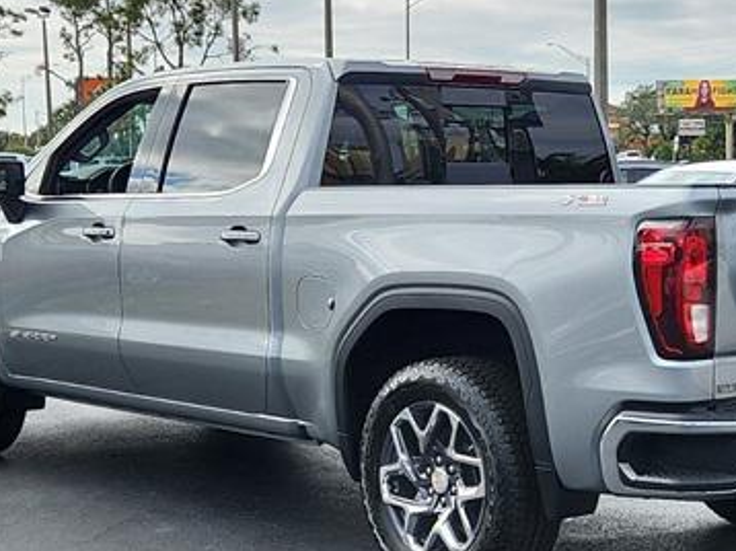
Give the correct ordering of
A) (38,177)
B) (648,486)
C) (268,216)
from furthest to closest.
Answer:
1. (38,177)
2. (268,216)
3. (648,486)

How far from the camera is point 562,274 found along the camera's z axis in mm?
4629

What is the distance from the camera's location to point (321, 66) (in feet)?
19.6

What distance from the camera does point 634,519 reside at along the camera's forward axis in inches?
248

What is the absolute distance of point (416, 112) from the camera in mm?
6134

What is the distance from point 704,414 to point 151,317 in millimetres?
2831

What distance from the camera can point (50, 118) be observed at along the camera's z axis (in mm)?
63780

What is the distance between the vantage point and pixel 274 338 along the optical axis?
577cm

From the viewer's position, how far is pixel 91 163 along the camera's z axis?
7109 mm

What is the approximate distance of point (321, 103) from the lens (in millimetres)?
5918

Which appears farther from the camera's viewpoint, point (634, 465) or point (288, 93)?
point (288, 93)

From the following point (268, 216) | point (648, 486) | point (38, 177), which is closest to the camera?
point (648, 486)

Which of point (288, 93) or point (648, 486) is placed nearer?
point (648, 486)

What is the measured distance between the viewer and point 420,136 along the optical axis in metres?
6.12

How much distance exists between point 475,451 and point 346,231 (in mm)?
1004

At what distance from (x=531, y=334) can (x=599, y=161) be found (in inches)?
89.1

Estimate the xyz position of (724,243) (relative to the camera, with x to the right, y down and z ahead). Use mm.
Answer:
(1084, -98, 4346)

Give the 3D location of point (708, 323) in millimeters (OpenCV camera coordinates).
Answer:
(1031, 146, 4332)

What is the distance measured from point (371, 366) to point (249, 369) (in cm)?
56

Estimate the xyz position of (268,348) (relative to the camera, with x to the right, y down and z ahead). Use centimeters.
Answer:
(-40, 29, 579)

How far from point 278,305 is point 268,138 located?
76 cm

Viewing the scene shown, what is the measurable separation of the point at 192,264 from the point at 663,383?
2.45 m

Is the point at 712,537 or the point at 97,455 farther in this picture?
the point at 97,455
